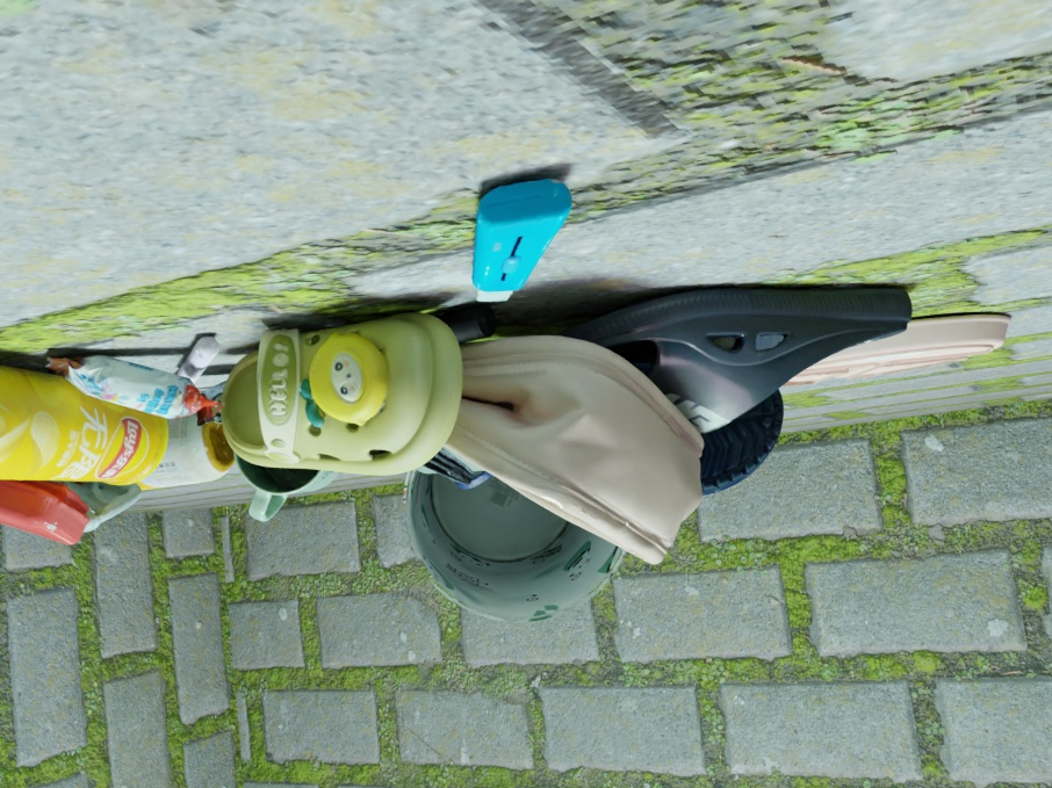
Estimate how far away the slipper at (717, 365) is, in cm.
69.0
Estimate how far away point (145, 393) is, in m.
0.630
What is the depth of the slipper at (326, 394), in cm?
61.5
